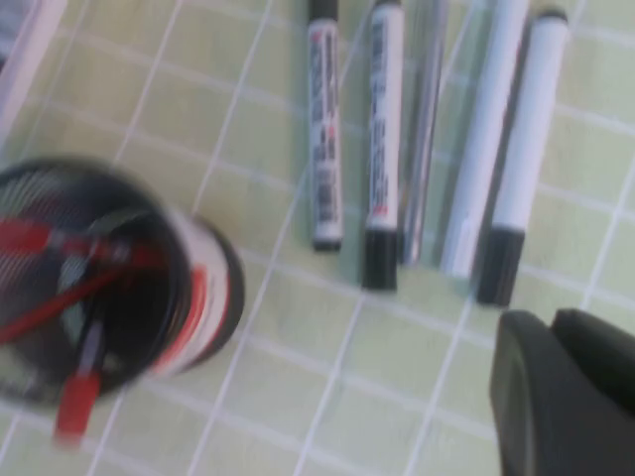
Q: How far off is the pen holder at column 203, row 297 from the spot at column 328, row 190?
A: Roughly 8.4 centimeters
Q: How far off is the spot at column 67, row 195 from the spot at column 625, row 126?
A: Roughly 24.7 centimeters
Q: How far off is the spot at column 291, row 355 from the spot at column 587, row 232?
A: Roughly 15.1 centimeters
